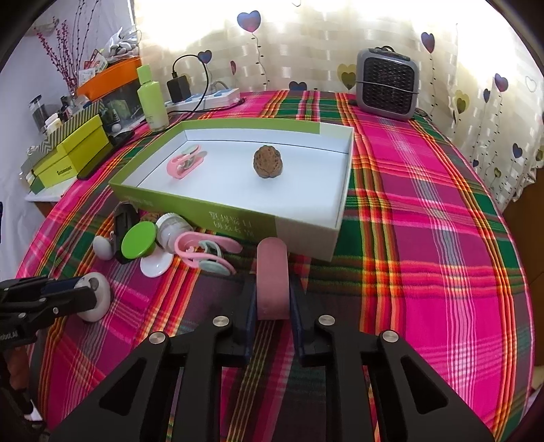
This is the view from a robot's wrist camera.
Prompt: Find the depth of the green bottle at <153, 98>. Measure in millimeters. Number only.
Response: 312

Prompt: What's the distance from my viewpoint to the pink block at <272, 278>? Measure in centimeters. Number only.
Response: 11.3

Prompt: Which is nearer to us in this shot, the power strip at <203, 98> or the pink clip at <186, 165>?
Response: pink clip

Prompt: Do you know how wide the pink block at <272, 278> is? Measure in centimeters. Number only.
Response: 1.8

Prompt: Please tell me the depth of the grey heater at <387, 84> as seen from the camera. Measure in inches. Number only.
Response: 10.1

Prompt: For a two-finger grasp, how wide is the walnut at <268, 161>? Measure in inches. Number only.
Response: 1.1

